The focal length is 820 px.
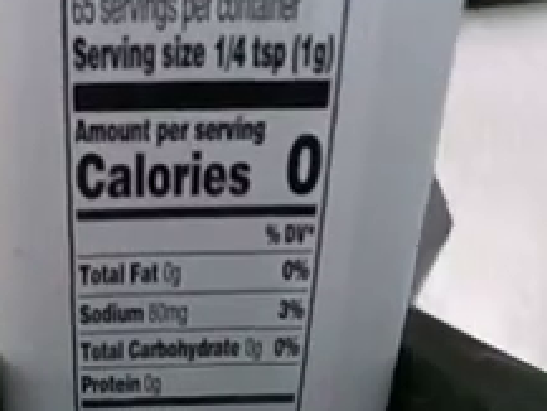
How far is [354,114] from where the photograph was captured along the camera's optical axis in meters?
0.080

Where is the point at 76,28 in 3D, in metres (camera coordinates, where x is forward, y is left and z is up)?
(0.072, 0.018, 0.016)

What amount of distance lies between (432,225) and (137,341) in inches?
12.01

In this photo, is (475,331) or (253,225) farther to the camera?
(475,331)

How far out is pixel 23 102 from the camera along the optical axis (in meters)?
0.074

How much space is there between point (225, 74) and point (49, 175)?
0.064ft

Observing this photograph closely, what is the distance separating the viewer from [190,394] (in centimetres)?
9.1

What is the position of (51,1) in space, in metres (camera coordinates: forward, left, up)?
(0.070, 0.020, 0.018)

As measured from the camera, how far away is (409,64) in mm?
80

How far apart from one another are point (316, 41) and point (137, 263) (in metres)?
0.028

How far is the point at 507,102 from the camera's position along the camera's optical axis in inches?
21.80

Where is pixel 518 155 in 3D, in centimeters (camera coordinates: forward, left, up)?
(52.4, -14.1, 3.1)

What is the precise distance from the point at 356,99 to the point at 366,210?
0.47 inches

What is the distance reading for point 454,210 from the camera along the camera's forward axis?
1.619 ft

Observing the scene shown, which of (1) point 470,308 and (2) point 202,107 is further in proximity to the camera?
(1) point 470,308

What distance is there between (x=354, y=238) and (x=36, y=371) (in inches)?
1.43

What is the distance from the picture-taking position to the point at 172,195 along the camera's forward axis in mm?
81

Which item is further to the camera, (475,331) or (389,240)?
(475,331)

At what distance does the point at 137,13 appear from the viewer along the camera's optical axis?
72mm

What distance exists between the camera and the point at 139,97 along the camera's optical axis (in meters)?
0.076

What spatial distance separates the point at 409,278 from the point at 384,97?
0.021 meters
